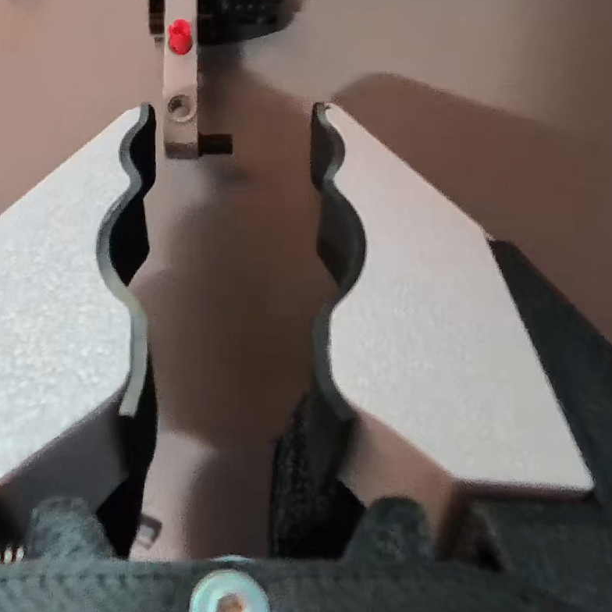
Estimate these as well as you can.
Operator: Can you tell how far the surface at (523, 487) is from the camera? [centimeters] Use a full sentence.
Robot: From the lens, the surface at (523, 487) is about 7 cm away.
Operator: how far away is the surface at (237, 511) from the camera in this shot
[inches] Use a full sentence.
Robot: Measured from the camera, the surface at (237, 511) is 6 in away.
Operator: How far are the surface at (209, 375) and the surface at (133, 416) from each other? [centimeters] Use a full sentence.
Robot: The vector from the surface at (209, 375) to the surface at (133, 416) has a length of 9 cm.
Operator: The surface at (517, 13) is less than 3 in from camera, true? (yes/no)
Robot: no
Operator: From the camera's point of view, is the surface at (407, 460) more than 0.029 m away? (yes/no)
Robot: yes
